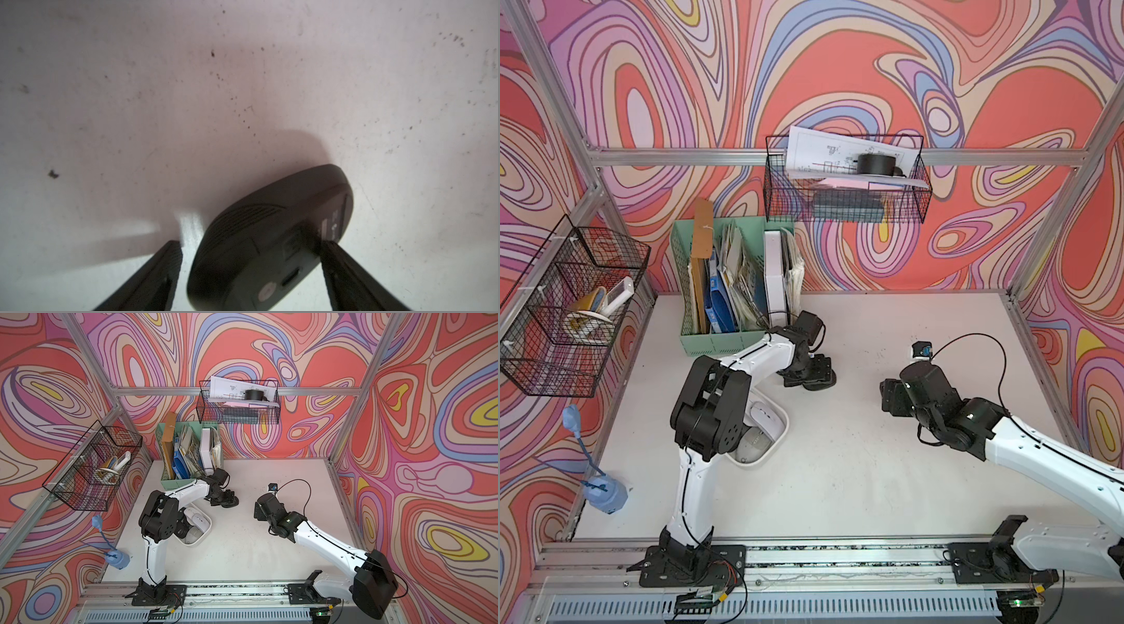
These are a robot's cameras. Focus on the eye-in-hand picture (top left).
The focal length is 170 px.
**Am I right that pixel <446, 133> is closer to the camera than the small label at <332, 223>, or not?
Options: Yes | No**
No

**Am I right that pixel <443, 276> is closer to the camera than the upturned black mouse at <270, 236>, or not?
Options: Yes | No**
No

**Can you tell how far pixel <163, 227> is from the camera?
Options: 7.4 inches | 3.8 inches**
3.8 inches

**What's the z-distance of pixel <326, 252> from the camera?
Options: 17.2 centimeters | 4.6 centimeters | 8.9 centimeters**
8.9 centimeters

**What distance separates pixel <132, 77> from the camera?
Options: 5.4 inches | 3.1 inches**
3.1 inches

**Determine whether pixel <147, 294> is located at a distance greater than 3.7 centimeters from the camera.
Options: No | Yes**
Yes

